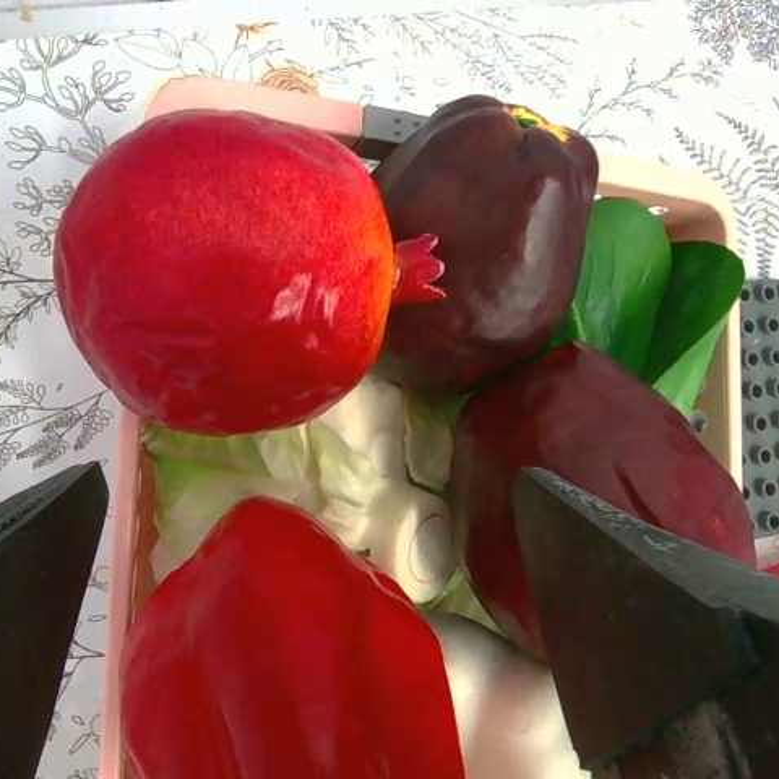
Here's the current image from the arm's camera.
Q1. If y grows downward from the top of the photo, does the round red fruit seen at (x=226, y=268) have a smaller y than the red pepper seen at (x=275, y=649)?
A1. yes

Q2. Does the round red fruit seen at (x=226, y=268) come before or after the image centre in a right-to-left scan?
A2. after

